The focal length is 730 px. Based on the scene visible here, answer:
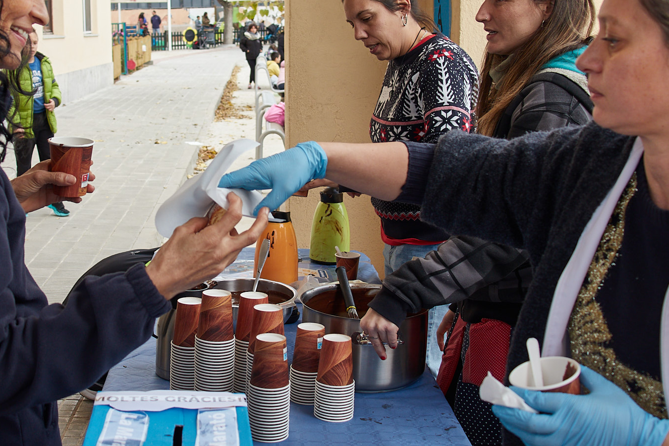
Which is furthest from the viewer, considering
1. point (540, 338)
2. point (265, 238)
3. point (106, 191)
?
point (106, 191)

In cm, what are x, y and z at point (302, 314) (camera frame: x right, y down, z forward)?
(-9, 27, 213)

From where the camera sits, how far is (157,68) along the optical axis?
26.3 meters

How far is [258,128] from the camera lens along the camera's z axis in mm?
8919

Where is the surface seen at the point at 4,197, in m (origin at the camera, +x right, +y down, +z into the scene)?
(-0.55, -0.04, 1.20)

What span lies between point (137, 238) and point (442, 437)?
214 inches

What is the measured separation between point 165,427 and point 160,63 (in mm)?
29131

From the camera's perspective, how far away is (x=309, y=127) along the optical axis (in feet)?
17.5

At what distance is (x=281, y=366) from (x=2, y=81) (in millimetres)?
854

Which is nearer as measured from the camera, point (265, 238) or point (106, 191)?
point (265, 238)

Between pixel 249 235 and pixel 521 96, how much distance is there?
1095 millimetres

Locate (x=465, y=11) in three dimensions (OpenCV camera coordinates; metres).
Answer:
(0.65, -1.05, 3.65)

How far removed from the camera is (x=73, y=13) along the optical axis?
1535cm

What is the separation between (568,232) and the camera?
4.38ft

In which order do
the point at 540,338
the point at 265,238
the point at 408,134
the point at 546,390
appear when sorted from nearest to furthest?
the point at 546,390 → the point at 540,338 → the point at 265,238 → the point at 408,134

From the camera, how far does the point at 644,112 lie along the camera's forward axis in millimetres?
1192

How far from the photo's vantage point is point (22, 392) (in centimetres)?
121

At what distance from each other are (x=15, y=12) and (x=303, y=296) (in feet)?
3.52

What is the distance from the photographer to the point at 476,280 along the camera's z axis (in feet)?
6.69

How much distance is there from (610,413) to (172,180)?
8.25 m

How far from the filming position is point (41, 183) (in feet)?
6.35

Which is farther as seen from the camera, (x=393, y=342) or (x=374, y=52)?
(x=374, y=52)

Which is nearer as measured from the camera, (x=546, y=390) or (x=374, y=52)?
(x=546, y=390)
